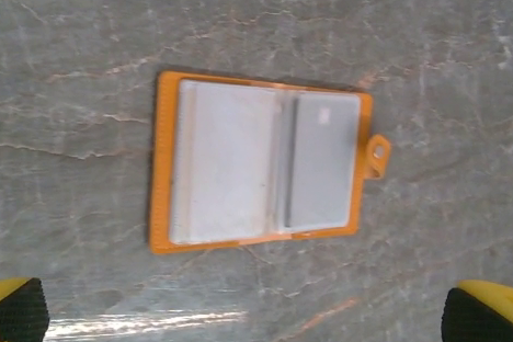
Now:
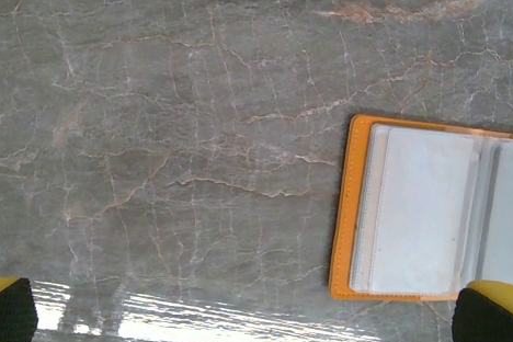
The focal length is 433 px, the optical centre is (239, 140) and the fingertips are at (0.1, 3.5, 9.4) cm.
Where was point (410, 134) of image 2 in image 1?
[216, 88]
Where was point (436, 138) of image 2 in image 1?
[241, 92]
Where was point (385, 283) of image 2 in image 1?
[203, 232]
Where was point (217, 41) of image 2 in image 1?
out of view
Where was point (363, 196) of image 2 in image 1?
[176, 151]
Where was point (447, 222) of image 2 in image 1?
[256, 170]
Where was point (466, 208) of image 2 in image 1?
[273, 156]
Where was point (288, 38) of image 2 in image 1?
out of view
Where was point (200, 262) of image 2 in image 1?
[5, 235]
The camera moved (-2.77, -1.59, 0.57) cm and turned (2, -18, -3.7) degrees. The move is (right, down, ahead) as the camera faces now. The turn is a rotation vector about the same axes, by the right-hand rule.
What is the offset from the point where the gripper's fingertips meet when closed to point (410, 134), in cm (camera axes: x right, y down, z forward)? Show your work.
In image 1: (216, 88)
Lens distortion: small
With the camera's turn undone = (216, 88) rotated by (-2, 18, 3.7) degrees = (358, 105)
Parallax in x = 358 - 410 = -52 px
Pixels from centre = 358 - 239 = 119 px
Depth = (focal length * move right - pixels from centre * move ahead) / parallax = (433 * (-2.77) - 119 * 0.57) / (-52) = (-1199.41 - 67.83) / (-52) = -1267.24 / (-52) = 24.4 cm
Right of the camera = (x - centre x) * depth / focal length = (410 - 239) * 24.4 / 433 = 9.6 cm
Down from the camera = (y - centre y) * depth / focal length = (134 - 140) * 24.4 / 433 = -0.3 cm
From the fingertips = (right, down, depth) - fingertips = (9.6, -0.3, 24.4) - (0.1, 3.5, 9.4) = (9.5, -3.8, 15.0) cm
Is that point where the fingertips would close? no
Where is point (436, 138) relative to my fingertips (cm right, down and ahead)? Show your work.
In image 1: (241, 92)
Lens distortion: small
With the camera's turn undone = (241, 92) rotated by (-2, 18, 3.7) degrees = (384, 110)
Parallax in x = 384 - 436 = -52 px
Pixels from centre = 384 - 239 = 145 px
Depth = (focal length * move right - pixels from centre * move ahead) / parallax = (433 * (-2.77) - 145 * 0.57) / (-52) = (-1199.41 - 82.65) / (-52) = -1282.06 / (-52) = 24.7 cm
Right of the camera = (x - centre x) * depth / focal length = (436 - 239) * 24.7 / 433 = 11.2 cm
Down from the camera = (y - centre y) * depth / focal length = (138 - 140) * 24.7 / 433 = -0.1 cm
From the fingertips = (right, down, depth) - fingertips = (11.2, -0.1, 24.7) - (0.1, 3.5, 9.4) = (11.1, -3.6, 15.3) cm
Is that point where the fingertips would close? no
